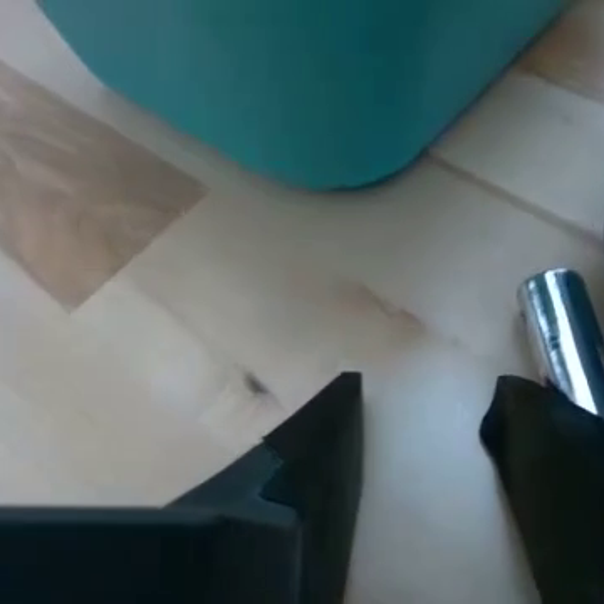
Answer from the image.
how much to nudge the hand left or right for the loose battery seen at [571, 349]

right: 2.0 centimetres

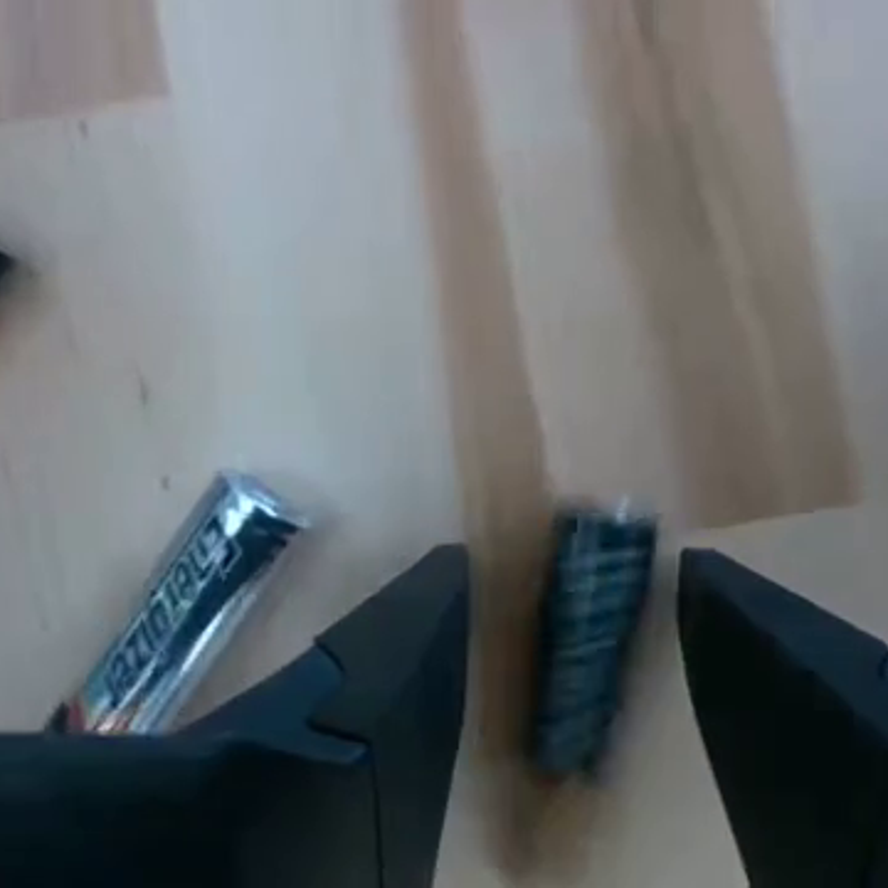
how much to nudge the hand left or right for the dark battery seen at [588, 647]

right: 0.1 centimetres

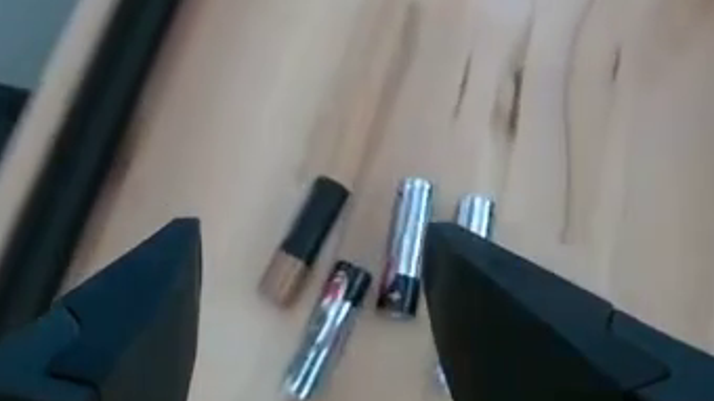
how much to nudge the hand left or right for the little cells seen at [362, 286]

right: 2.8 centimetres

